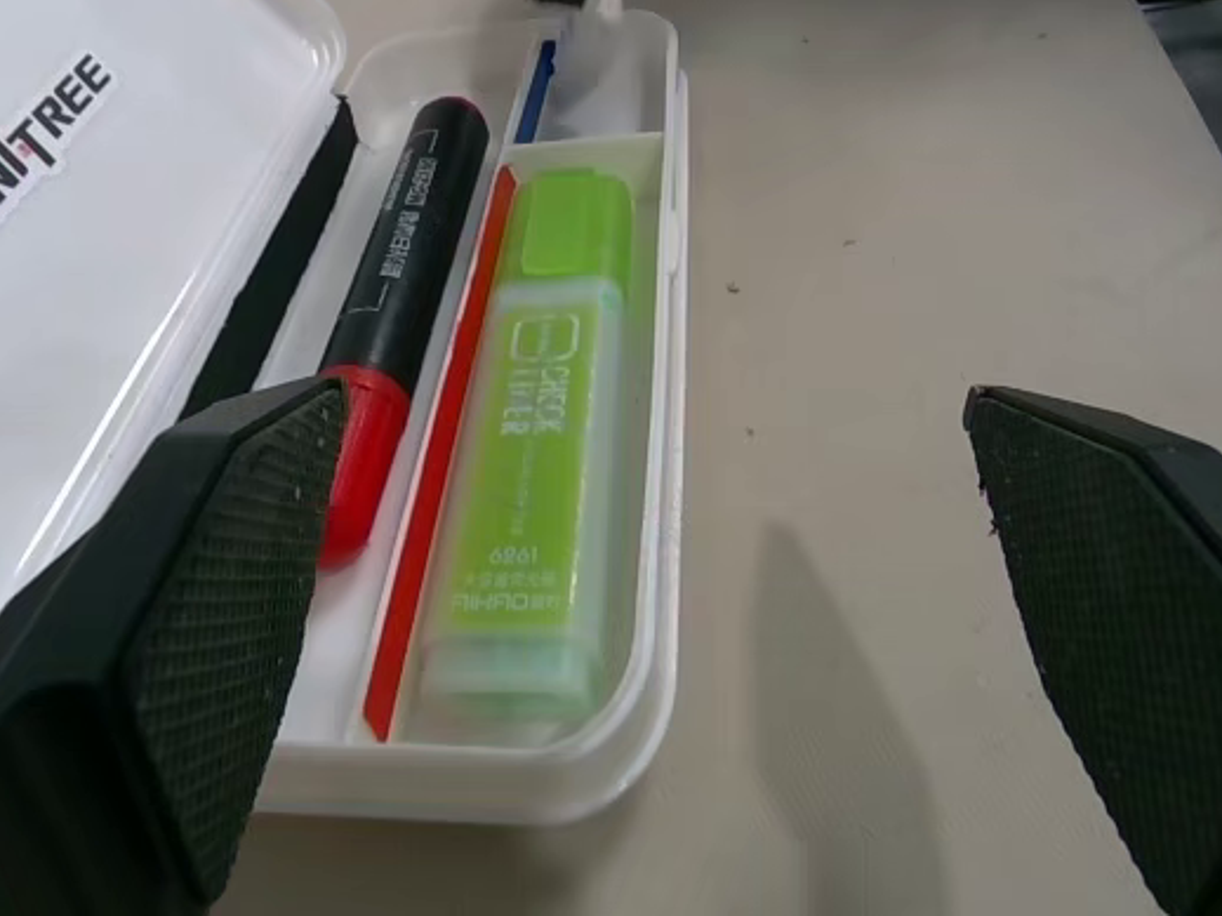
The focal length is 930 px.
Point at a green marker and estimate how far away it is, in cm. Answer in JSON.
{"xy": [521, 608], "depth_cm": 12.3}
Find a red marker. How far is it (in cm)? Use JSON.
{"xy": [375, 352], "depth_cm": 16.2}
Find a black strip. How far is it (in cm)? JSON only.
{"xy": [255, 316], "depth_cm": 18.5}
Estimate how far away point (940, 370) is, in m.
0.157
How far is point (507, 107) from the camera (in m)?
0.230
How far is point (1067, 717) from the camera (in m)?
0.083
